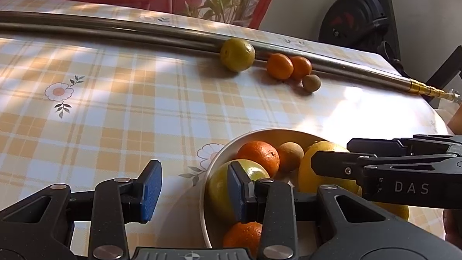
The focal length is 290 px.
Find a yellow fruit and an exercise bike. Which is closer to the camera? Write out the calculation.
Yellow fruit: pixel (237, 54), depth: about 37.5 cm
Exercise bike: pixel (360, 21), depth: about 118.3 cm
Depths: 37.5 < 118.3
Closer: yellow fruit
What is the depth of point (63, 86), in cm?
29.5
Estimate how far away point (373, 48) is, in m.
1.09
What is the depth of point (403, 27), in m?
1.15
